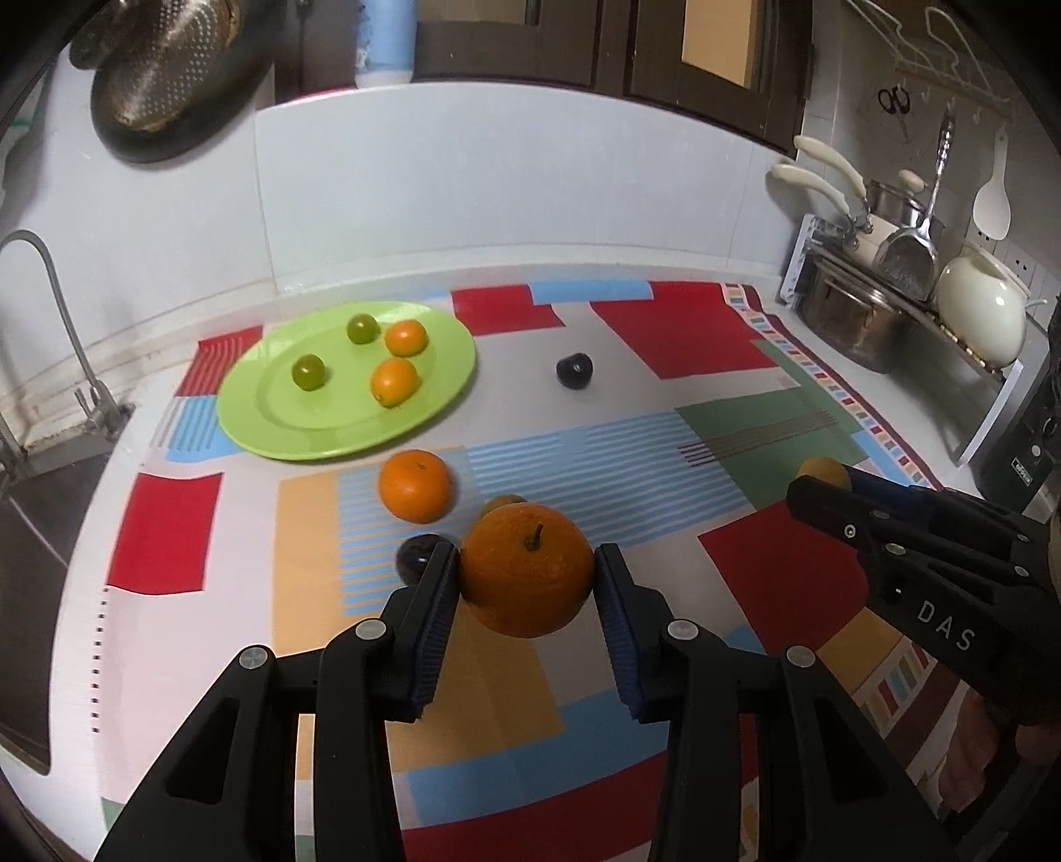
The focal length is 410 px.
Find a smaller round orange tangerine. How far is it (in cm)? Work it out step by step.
Position in the image: (416, 486)
Edge pixels: (378, 477), (456, 496)
Size in the image = sqrt((456 - 378)**2 + (496 - 477)**2) = 80 px
Physical size ~ 4.3 cm
Distance from the camera = focal length * physical size / size in the image = 410 * 4.3 / 80 = 22.0 cm
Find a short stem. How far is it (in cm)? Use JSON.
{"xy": [534, 540], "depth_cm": 10.1}
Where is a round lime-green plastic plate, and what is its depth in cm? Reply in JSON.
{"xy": [279, 412], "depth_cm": 27.4}
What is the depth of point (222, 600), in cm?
16.9
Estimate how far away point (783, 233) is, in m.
0.485
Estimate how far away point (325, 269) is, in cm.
36.1
